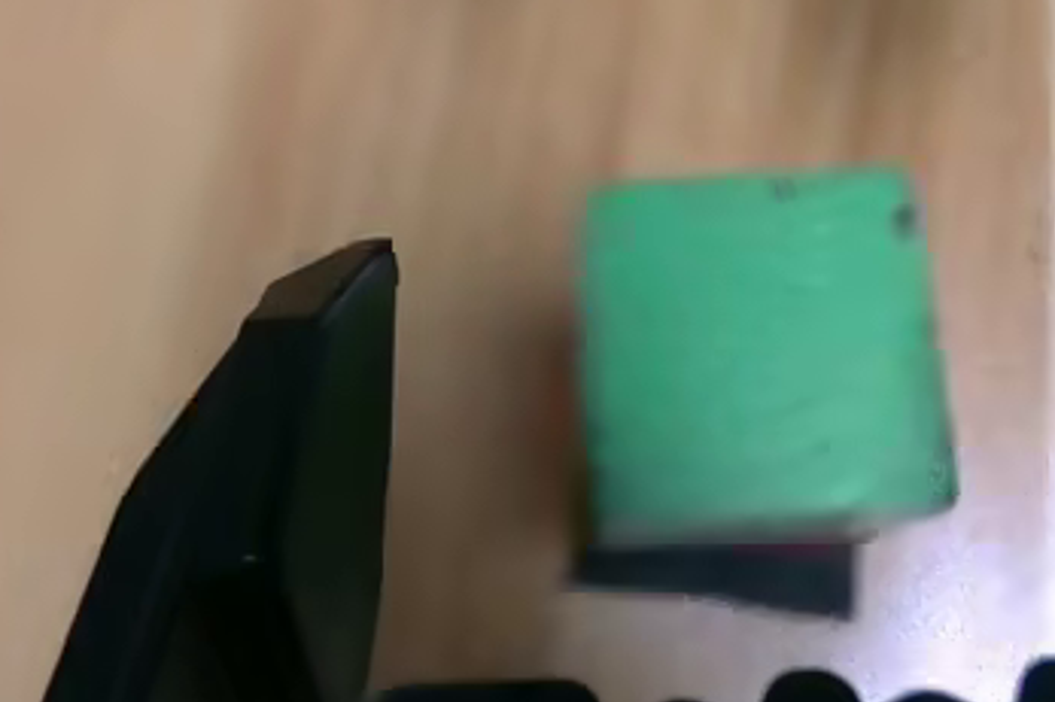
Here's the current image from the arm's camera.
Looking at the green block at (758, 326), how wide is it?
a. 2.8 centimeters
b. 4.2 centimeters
b.
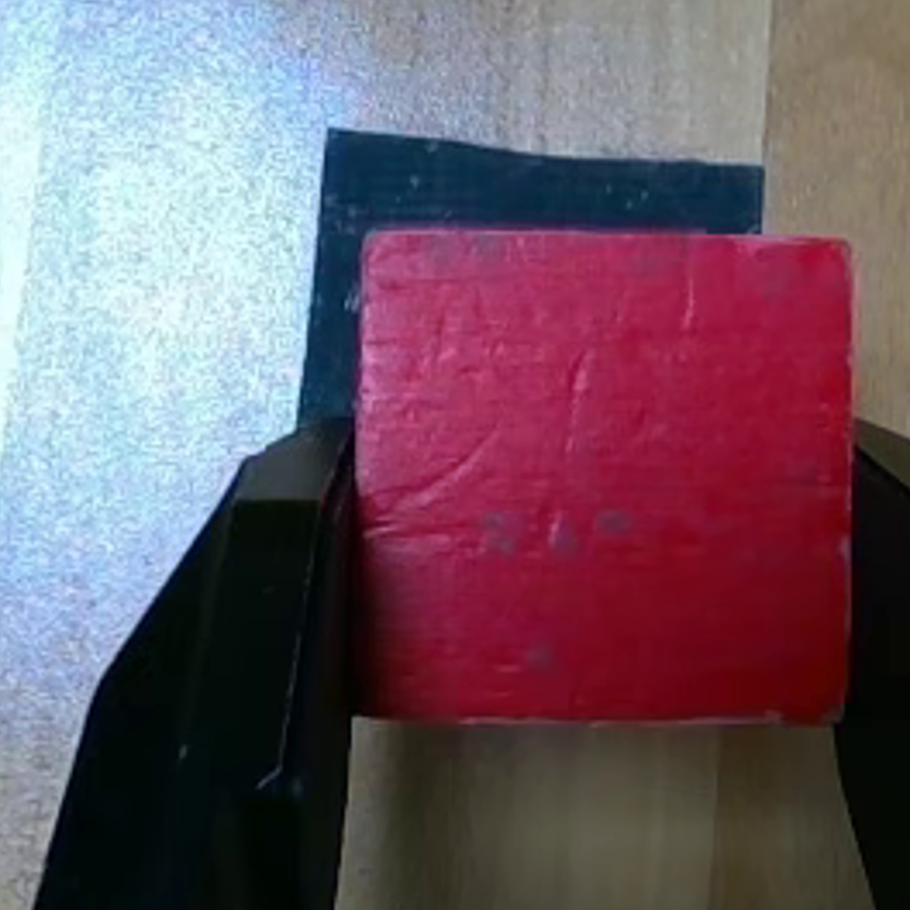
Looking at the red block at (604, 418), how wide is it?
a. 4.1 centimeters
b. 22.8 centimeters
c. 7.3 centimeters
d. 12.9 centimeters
a.
